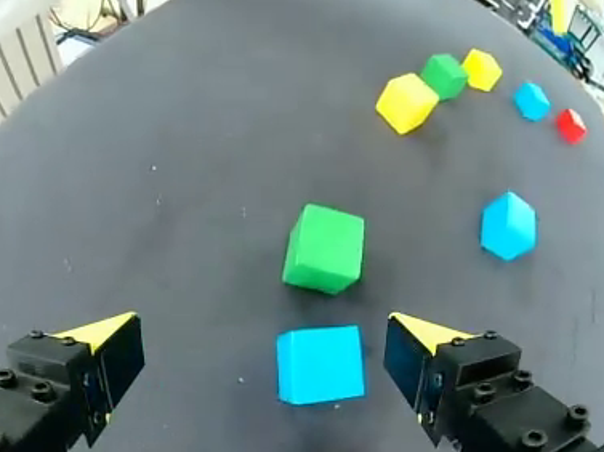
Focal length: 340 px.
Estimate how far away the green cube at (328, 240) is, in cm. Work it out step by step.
Real size ≈ 3.8 cm
Edges: (317, 289), (335, 210)
Size in the image = √((335 - 317)² + (289 - 210)²) = 81 px
Depth = focal length · real size / size in the image = 340 · 3.8 / 81 = 16.0 cm
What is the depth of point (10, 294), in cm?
13.0
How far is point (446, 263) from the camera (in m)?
0.188
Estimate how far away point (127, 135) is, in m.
0.191
